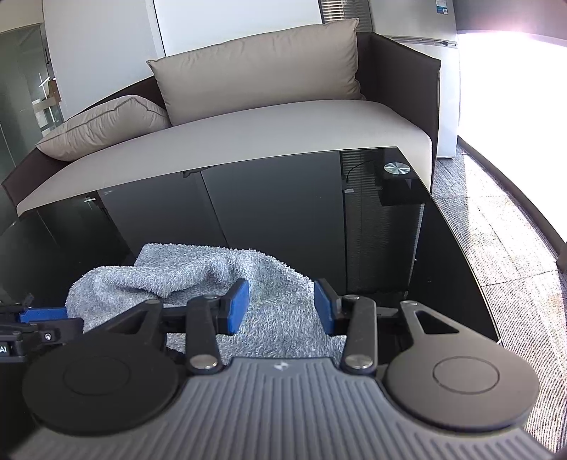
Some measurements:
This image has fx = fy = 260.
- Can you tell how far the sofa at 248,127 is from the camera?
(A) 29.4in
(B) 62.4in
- A
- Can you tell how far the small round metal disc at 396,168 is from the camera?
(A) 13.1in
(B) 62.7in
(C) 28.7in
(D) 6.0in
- A
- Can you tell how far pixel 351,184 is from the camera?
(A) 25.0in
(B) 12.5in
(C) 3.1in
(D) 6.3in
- B
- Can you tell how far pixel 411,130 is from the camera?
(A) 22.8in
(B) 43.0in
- A
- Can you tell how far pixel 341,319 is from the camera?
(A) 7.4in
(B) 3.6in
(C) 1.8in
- B
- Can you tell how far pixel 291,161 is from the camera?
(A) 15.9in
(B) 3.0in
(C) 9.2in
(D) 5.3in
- A
